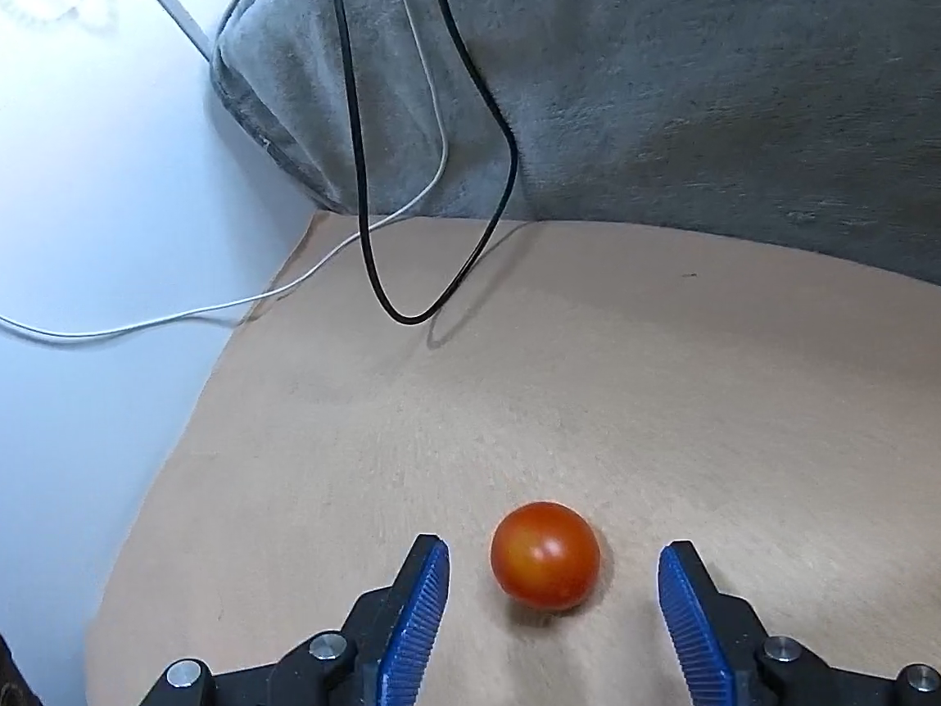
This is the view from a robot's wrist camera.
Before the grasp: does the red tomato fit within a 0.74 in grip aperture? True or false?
False.
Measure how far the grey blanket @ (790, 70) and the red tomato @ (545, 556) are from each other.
6.3 in.
